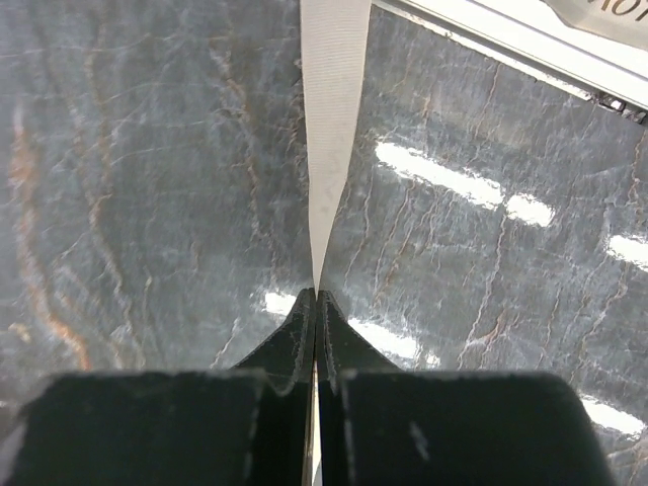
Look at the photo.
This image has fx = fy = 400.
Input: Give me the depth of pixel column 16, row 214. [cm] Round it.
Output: 17 cm.
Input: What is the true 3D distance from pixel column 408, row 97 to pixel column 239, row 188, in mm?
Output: 75 mm.
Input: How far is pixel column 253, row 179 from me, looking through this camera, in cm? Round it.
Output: 16 cm.
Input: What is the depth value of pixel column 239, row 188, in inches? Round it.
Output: 6 in.
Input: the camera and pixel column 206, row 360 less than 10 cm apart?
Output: No.
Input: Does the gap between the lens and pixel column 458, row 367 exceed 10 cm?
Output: Yes.
